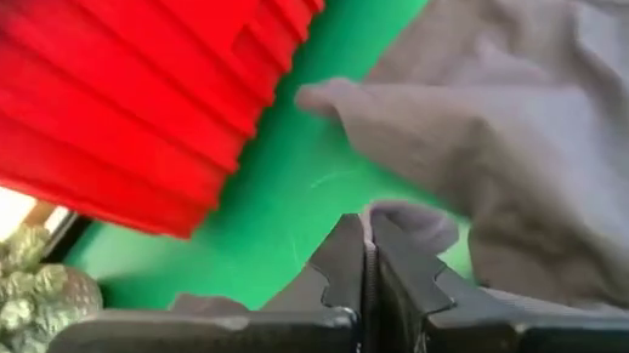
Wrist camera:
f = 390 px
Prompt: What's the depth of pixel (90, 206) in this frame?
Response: I'd say 22.5 centimetres.

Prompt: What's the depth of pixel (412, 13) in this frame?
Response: I'd say 32.2 centimetres.

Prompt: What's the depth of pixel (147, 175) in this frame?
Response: I'd say 24.6 centimetres.

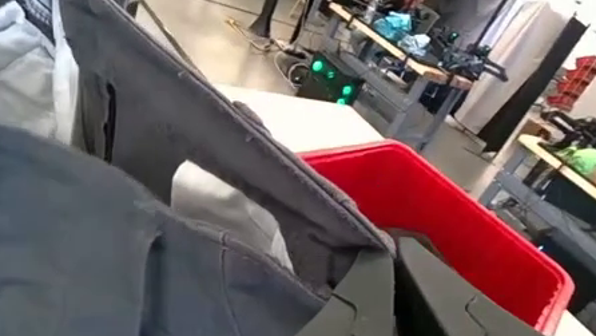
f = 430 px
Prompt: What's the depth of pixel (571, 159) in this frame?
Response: I'd say 255.0 centimetres.

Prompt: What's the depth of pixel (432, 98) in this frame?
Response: I'd say 357.2 centimetres.

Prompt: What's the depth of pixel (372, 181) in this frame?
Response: I'd say 90.0 centimetres.

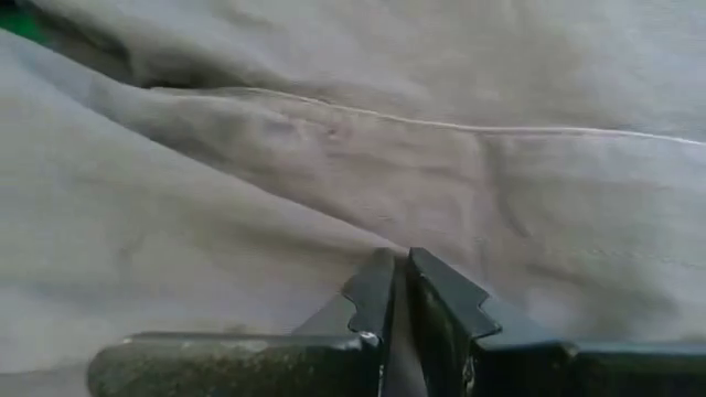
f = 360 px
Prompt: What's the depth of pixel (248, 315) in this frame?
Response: I'd say 11.7 centimetres.

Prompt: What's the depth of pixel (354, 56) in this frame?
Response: I'd say 13.7 centimetres.

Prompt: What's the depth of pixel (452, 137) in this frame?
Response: I'd say 12.8 centimetres.

